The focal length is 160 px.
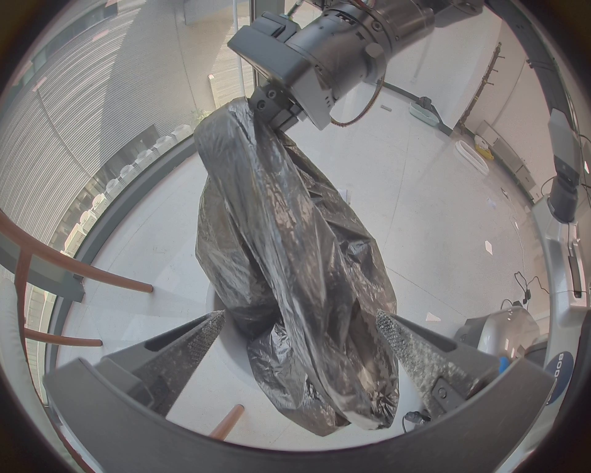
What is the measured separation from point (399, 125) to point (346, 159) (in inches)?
35.33

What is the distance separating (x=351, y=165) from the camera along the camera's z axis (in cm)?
67.0

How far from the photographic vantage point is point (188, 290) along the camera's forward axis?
1.291 feet

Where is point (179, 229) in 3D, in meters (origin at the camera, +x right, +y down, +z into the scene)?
(-0.393, -0.026, 0.475)

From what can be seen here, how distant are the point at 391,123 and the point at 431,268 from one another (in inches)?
46.39

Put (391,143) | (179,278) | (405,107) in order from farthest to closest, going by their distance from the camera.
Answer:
(405,107) > (391,143) > (179,278)

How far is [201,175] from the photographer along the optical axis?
0.591 meters

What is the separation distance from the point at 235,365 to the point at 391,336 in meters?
0.169

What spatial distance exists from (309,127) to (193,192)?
712 millimetres

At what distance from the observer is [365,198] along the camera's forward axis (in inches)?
22.97

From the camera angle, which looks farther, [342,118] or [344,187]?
[342,118]

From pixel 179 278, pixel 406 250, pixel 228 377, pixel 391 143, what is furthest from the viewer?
pixel 391 143

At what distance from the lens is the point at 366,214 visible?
547 millimetres

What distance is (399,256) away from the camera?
0.480 metres

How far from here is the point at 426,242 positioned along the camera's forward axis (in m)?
0.513

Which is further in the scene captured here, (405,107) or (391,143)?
(405,107)

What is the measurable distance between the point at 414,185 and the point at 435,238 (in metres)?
0.291

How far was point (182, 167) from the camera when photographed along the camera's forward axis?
23.98 inches

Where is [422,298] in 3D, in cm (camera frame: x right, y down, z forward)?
(41.6, 20.0, 41.7)

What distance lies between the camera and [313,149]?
704 millimetres

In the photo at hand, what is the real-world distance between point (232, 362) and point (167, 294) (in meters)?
0.384

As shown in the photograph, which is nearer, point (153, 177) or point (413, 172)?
point (153, 177)

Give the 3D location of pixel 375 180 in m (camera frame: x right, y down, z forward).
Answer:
(0.351, -0.249, 0.637)
